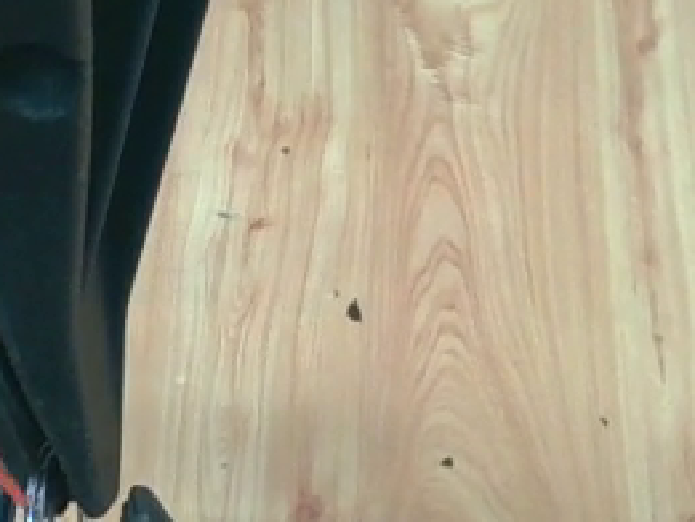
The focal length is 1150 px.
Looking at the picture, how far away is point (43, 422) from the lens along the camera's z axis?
0.447 feet

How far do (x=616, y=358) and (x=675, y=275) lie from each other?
0.046m

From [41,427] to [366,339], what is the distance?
350 millimetres

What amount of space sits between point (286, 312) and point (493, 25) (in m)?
0.178

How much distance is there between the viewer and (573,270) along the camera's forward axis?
50.9cm

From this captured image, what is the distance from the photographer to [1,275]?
0.117 meters

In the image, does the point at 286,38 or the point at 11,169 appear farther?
the point at 286,38

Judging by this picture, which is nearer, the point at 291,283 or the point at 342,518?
the point at 342,518

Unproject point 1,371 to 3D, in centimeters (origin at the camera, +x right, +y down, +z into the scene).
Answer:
(-4.0, 1.3, 12.9)

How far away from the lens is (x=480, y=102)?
0.548 metres

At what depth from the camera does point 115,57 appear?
135 mm

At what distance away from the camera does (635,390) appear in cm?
48.3

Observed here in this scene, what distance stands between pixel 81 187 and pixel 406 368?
37.6 cm

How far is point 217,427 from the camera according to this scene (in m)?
0.461

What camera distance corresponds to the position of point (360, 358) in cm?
48.1

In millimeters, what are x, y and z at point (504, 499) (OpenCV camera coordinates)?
(58, 92, 457)

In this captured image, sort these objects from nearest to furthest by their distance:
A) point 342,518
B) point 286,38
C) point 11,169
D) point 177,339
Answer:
point 11,169, point 342,518, point 177,339, point 286,38

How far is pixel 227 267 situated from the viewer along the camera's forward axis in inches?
19.59

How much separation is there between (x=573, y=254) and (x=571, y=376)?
56mm

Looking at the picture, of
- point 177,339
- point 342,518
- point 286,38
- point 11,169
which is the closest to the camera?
point 11,169

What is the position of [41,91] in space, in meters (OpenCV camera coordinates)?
(-0.027, -0.015, 0.100)

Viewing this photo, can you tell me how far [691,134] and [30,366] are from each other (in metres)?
0.458
